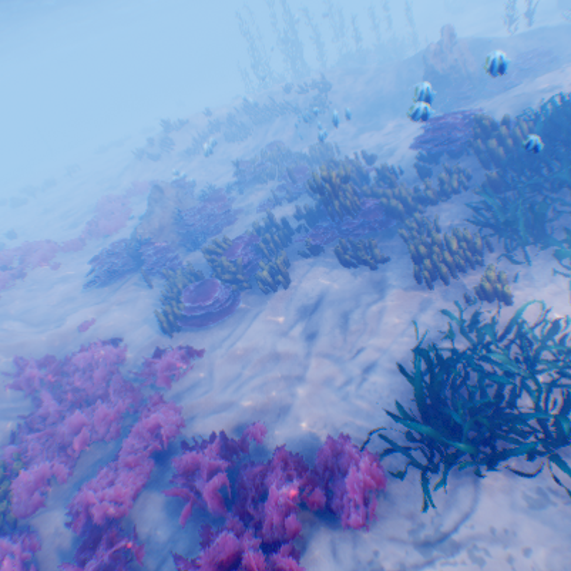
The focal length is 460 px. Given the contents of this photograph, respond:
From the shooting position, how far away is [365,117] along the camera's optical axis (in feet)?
70.1

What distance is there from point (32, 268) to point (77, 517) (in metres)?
12.6

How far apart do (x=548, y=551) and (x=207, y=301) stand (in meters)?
8.21

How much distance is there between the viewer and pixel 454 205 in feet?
34.4

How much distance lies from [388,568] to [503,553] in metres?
1.20

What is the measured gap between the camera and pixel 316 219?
13270mm

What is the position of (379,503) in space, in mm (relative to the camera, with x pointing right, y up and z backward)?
(1180, -2754, -5923)

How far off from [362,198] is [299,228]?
2240mm

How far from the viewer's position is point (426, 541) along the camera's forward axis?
17.2 feet

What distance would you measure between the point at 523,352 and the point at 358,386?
266cm

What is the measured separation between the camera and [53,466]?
27.6 feet

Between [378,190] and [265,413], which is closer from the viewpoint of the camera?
[265,413]

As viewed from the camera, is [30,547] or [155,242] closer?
[30,547]

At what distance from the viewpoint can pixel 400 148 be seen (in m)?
14.8

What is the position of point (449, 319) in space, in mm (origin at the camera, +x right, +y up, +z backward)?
(2978, -609, -8478)

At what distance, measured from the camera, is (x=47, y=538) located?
7475 millimetres

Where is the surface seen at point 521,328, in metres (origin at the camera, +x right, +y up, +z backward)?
(3.73, -0.66, -7.40)

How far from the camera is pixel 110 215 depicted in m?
22.2

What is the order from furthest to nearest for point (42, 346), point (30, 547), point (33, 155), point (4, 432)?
point (33, 155), point (42, 346), point (4, 432), point (30, 547)

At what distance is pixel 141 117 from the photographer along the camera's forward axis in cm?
6544

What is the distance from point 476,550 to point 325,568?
165 centimetres

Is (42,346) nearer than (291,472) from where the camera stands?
No

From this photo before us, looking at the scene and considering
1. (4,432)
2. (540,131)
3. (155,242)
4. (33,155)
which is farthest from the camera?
(33,155)
